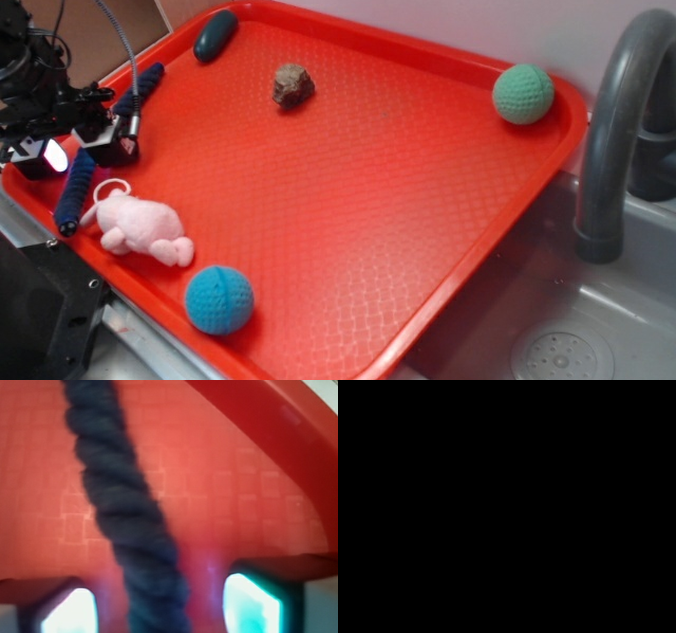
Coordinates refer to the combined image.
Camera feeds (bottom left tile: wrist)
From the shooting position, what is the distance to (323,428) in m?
0.063

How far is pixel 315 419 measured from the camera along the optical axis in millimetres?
63

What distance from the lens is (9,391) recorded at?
0.077 m

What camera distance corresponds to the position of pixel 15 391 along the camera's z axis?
0.077m

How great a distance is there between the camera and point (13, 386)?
0.077 meters
